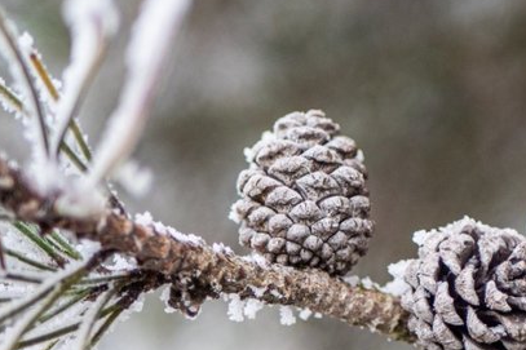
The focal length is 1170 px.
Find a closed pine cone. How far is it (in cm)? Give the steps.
Location: (305, 195)
Opposite edges: (291, 113), (317, 267)
Span in the image = sqrt((317 - 291)^2 + (267 - 113)^2) = 156 px
Actual span ≈ 4.0 cm
Distance = focal length * actual span / span in the image = 1170 * 4.0 / 156 = 30.0 cm
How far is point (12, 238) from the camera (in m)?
0.268
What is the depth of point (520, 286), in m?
0.289
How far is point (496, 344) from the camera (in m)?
0.293
